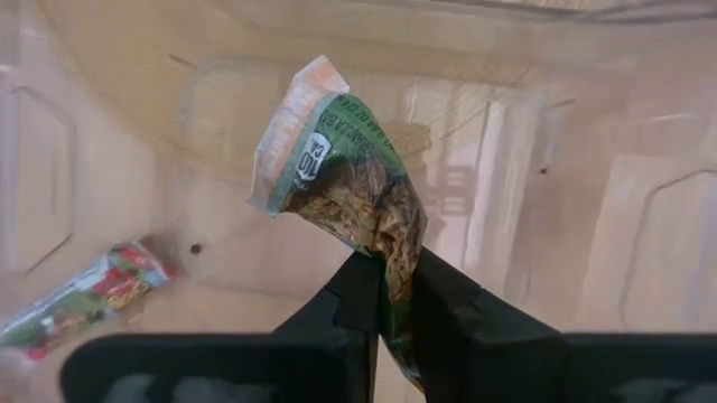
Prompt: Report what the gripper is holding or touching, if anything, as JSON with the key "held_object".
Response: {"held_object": "crumpled green and brown wrapper"}

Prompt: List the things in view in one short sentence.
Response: A black gripper, a green and brown wrapper, a smaller red, green and white wrapper, and a clear plastic bin with a few dark specks are in view.

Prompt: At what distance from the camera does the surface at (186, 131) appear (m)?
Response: around 0.231m

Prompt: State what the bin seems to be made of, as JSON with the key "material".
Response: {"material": "clear plastic"}

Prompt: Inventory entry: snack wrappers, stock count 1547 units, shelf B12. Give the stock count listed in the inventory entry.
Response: 1547 units

